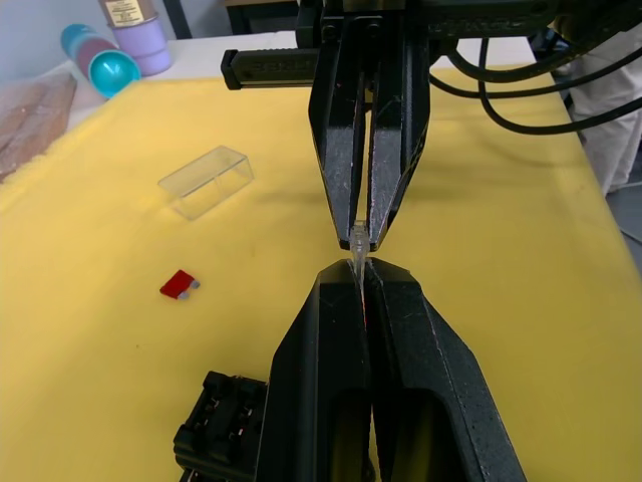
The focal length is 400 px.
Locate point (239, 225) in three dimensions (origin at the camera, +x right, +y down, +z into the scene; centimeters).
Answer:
(-5.7, -0.8, 28.0)

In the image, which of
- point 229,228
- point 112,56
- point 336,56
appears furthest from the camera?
point 112,56

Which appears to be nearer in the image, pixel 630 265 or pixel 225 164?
pixel 630 265

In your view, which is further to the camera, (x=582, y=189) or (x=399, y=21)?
(x=582, y=189)

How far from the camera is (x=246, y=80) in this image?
0.536ft

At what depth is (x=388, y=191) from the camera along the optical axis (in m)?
0.102

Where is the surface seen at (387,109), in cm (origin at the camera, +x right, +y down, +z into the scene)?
(2.0, -3.6, 11.0)

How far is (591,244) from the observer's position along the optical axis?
218mm

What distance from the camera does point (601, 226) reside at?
227mm

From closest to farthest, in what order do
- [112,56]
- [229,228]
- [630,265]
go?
1. [630,265]
2. [229,228]
3. [112,56]

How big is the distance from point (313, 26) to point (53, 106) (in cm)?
55.4

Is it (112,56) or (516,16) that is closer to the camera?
(516,16)

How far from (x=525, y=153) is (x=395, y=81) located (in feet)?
0.713

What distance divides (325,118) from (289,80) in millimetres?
52

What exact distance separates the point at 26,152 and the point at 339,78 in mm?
479

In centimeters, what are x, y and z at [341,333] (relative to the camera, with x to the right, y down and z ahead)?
(0.4, 1.6, 6.6)

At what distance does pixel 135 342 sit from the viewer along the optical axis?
218 millimetres

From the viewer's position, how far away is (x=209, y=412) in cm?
16.2

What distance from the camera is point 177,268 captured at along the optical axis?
0.257 meters

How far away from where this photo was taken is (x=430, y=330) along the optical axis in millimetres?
66

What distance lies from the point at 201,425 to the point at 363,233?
0.113 m

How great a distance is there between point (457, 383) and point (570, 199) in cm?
23.8

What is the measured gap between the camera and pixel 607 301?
189 mm
